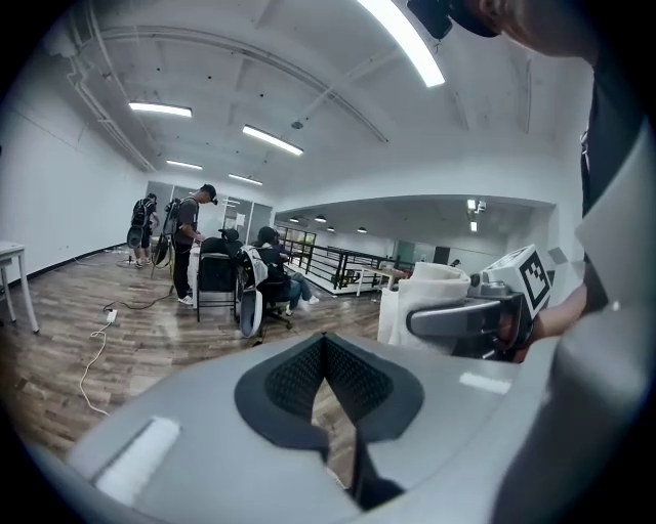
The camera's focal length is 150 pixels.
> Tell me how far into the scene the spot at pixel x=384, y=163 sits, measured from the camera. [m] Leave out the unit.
2.66
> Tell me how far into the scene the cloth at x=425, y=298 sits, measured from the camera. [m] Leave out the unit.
0.14
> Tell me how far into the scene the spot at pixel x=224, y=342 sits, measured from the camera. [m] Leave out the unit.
1.27
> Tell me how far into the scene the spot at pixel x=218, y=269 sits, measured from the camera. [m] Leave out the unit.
1.63
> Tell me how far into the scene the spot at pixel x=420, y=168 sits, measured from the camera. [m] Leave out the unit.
2.11
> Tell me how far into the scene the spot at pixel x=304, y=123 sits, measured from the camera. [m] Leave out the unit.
2.82
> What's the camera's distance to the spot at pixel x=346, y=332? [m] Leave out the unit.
1.95
